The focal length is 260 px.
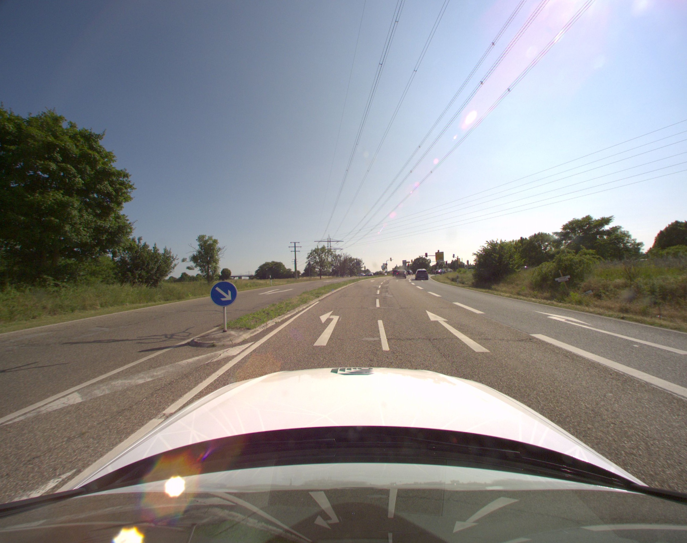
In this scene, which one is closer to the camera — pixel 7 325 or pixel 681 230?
pixel 7 325

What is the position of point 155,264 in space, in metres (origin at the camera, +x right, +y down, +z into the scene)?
(-13.30, -0.36, 17.73)

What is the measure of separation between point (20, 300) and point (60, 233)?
2986mm

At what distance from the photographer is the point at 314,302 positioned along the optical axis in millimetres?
12728

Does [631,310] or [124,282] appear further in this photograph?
[124,282]

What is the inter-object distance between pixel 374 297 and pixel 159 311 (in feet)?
33.7

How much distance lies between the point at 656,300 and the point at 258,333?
536 inches

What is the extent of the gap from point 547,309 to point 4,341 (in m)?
16.1

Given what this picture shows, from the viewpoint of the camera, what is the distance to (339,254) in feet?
220

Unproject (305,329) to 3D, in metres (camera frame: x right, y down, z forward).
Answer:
(-1.13, 1.57, 6.87)

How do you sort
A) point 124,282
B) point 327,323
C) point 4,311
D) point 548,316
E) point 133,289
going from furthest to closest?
1. point 124,282
2. point 133,289
3. point 4,311
4. point 548,316
5. point 327,323

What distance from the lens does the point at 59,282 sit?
463 inches

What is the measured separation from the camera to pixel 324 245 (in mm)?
54973

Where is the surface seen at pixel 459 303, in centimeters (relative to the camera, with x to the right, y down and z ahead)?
(489, 148, 1129)

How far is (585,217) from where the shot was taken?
47.5 metres

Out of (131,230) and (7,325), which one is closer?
(7,325)

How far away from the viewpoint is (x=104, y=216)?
43.7 ft

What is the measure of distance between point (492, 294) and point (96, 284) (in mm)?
22523

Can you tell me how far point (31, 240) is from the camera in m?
11.9

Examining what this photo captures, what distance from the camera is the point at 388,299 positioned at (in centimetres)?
1373

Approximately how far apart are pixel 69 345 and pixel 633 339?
1209cm

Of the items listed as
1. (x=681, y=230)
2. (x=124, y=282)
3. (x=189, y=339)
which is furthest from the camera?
(x=681, y=230)

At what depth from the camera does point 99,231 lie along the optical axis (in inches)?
506
